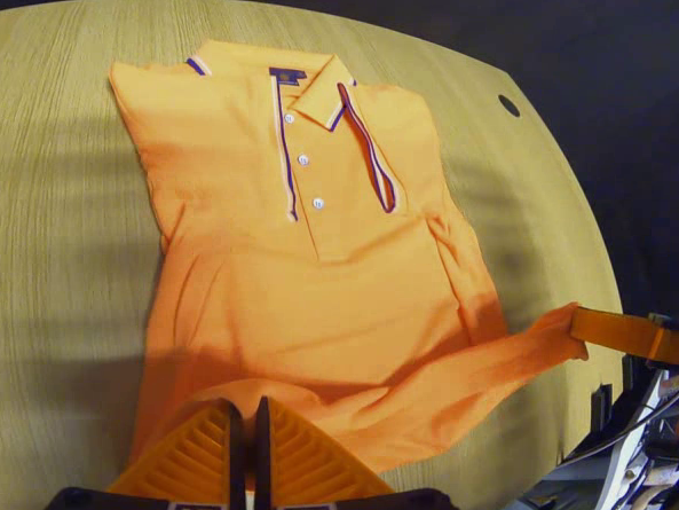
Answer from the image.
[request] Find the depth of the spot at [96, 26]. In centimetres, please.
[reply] I'd say 27.0 cm.
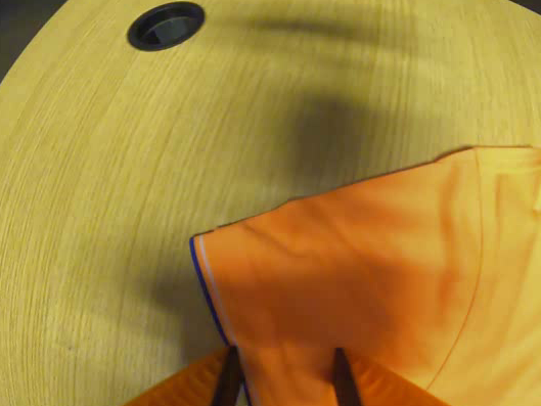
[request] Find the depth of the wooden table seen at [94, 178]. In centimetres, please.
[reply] I'd say 15.8 cm.
